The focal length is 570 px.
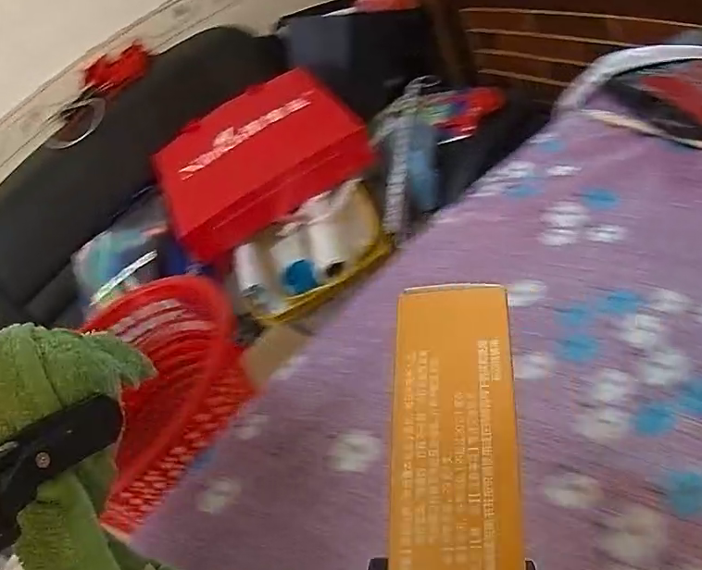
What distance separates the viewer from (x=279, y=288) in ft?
3.028

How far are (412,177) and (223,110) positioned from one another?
42.3 cm

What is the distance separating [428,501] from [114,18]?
154.7 cm

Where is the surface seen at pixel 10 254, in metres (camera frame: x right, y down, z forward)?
(-0.725, -0.109, 1.063)

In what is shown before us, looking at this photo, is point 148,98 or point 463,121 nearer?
point 463,121

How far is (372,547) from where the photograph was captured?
0.244 meters

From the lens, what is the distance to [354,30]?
3.646ft

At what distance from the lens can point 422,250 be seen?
401 mm

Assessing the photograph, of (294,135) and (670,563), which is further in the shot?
(294,135)

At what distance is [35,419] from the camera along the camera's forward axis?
17.4 centimetres

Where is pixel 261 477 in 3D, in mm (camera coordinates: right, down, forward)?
(-51, 104, 299)

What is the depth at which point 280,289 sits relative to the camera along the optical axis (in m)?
0.921

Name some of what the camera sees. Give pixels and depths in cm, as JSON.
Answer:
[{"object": "red basket", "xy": [169, 391], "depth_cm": 46.5}, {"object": "long orange box", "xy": [457, 493], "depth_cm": 9.4}, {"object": "green cloth", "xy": [76, 548], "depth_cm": 16.2}]

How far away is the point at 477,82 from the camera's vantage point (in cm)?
125.7

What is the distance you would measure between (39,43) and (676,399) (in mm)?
1512

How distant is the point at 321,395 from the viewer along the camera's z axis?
329 mm

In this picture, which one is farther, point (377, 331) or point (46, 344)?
point (377, 331)
